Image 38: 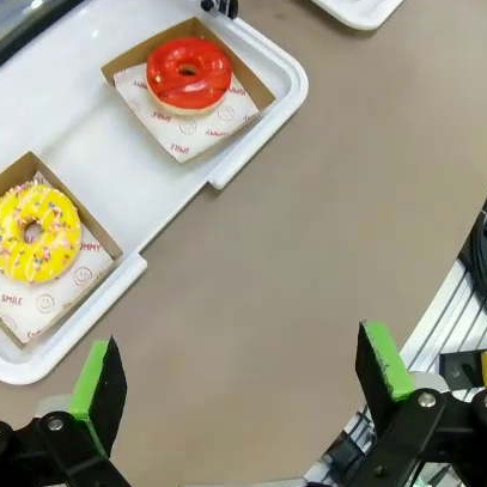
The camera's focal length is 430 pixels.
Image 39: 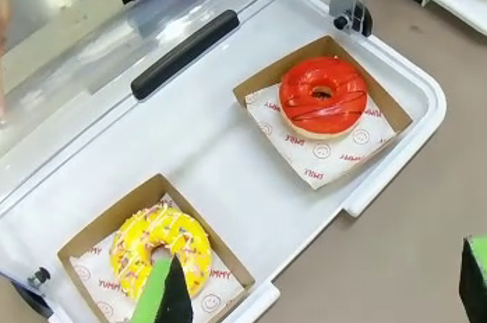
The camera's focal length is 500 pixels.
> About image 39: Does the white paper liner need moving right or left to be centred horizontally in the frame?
Left
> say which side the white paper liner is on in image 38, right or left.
Left
